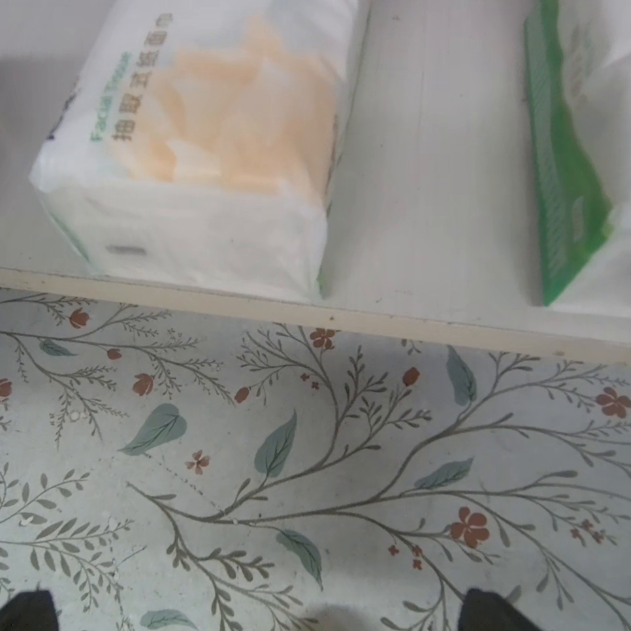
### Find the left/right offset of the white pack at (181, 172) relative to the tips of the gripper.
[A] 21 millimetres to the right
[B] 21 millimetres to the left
[B]

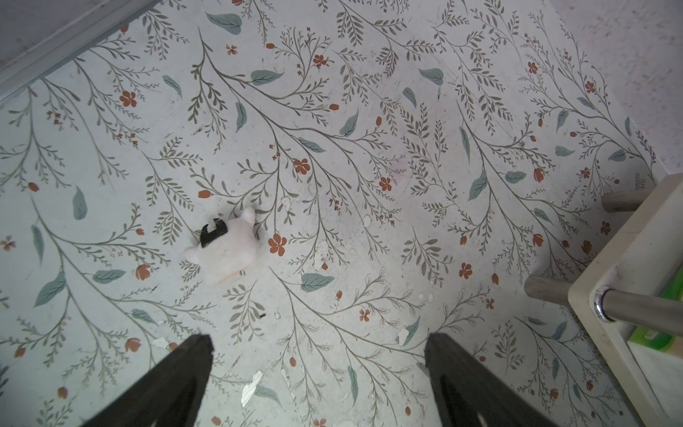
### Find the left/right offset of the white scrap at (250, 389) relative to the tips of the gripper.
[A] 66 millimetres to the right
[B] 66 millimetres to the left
[B]

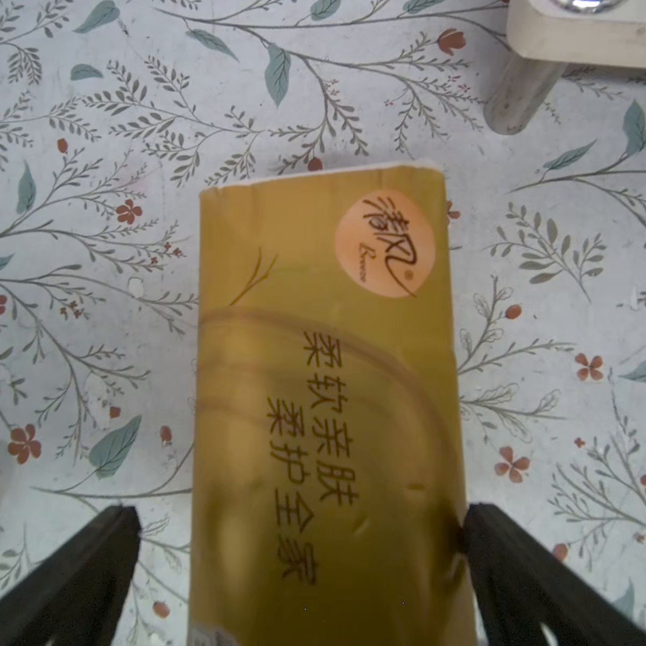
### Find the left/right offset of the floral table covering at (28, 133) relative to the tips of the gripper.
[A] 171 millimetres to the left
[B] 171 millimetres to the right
[A]

